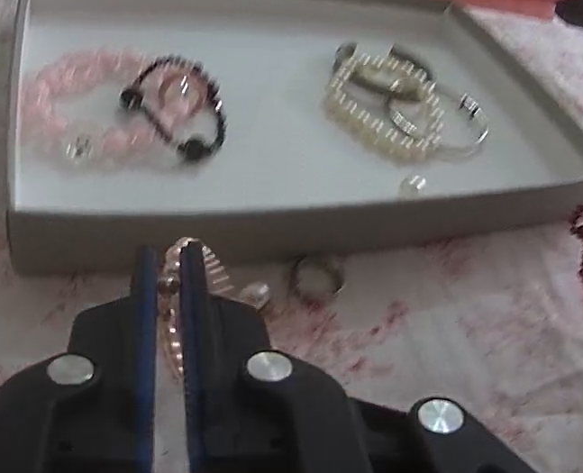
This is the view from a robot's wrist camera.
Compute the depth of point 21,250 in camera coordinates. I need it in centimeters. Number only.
17.3
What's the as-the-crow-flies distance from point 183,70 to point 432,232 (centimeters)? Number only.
14.8
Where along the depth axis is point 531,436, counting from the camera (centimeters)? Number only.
20.5
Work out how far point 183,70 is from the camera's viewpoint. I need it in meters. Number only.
0.272
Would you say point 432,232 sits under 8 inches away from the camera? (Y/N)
N
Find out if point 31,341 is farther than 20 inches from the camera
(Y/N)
N
